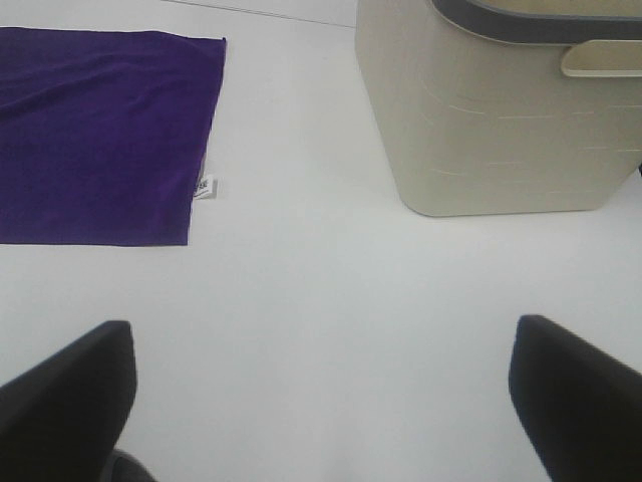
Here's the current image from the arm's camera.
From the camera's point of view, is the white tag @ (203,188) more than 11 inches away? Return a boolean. True
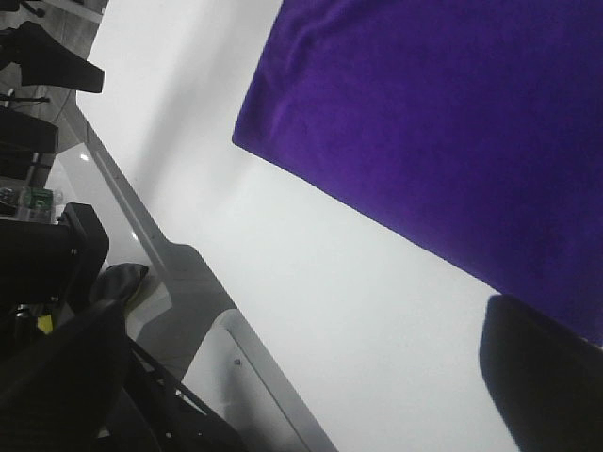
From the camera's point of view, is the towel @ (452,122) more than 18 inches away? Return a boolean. False
